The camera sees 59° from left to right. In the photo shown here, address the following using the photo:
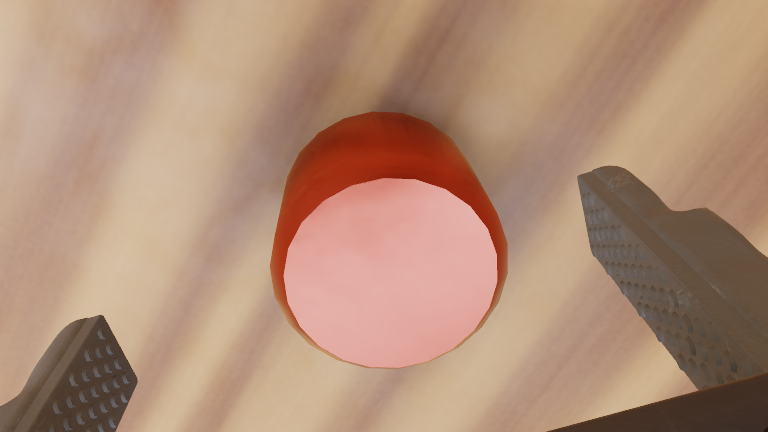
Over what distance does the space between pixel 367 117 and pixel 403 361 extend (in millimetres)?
73

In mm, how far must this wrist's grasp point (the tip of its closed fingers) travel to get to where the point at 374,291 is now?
24

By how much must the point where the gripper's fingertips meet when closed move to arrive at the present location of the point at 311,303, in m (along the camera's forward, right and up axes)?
(0.023, -0.011, -0.008)

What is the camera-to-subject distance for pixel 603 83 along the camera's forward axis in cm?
21.1

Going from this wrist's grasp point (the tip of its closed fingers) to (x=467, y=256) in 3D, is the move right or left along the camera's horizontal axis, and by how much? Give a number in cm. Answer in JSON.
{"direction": "right", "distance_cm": 3.0}

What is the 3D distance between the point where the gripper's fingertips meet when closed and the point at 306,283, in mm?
24

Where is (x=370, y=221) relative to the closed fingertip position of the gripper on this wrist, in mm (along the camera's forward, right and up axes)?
(15, 5, 14)

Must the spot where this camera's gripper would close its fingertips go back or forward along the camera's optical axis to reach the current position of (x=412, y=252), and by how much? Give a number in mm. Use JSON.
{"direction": "forward", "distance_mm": 19}

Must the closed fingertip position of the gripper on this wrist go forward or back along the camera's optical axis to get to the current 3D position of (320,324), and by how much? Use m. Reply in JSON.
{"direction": "forward", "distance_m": 0.025}

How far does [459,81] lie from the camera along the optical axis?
0.682 ft

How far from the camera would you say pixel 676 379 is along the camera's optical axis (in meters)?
0.257

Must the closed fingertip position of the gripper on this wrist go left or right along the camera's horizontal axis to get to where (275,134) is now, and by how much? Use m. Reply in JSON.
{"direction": "left", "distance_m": 0.025}

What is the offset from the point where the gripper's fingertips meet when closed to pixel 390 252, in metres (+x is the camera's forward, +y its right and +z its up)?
(0.018, 0.010, 0.006)

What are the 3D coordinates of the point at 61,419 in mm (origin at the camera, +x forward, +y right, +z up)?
(128, -61, -39)

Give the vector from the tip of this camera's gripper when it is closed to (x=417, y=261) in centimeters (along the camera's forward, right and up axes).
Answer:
(2.0, 1.7, 0.3)

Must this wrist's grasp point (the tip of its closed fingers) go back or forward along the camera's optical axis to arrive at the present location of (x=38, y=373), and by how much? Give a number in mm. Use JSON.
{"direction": "back", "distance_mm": 20}

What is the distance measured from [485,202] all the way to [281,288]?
0.058 m

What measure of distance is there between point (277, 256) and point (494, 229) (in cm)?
5.7

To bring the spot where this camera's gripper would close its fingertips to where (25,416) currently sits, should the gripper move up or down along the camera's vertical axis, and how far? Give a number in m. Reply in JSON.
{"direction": "down", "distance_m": 0.021}

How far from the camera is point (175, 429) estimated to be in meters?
0.253
